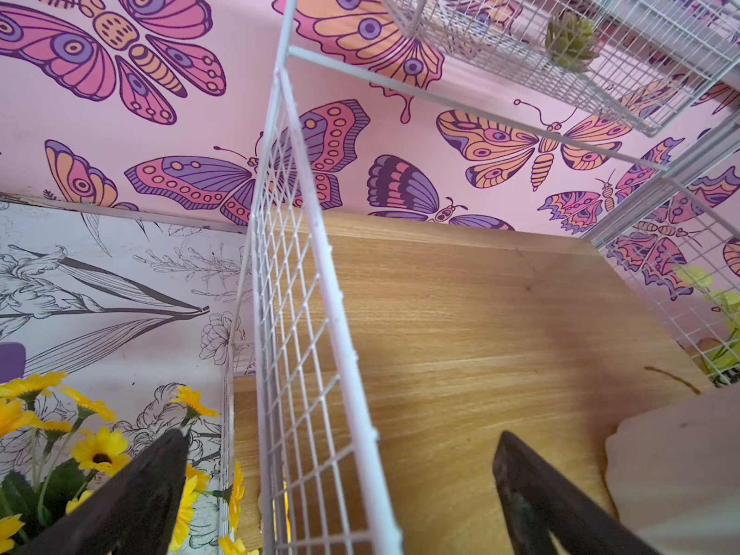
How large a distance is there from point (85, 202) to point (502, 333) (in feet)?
1.767

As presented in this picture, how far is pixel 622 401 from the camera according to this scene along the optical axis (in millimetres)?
188

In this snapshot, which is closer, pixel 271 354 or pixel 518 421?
pixel 271 354

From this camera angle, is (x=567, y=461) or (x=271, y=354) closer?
(x=271, y=354)

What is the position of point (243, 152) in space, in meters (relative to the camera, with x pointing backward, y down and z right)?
(-0.406, -0.159, -0.173)

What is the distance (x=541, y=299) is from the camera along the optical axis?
215 millimetres

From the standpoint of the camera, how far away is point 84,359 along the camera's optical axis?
0.292m

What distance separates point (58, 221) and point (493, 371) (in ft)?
1.658

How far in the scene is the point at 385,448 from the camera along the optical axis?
120mm

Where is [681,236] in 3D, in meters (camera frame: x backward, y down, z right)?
(-0.635, -0.073, 0.576)

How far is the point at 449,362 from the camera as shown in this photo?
0.511 ft

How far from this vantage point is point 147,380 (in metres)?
0.306

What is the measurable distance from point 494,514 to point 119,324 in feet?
1.261

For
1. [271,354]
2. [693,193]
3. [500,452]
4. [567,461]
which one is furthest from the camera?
[693,193]

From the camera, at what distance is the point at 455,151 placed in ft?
1.592

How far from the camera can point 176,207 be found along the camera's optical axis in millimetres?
443

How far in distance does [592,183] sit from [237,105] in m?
0.630
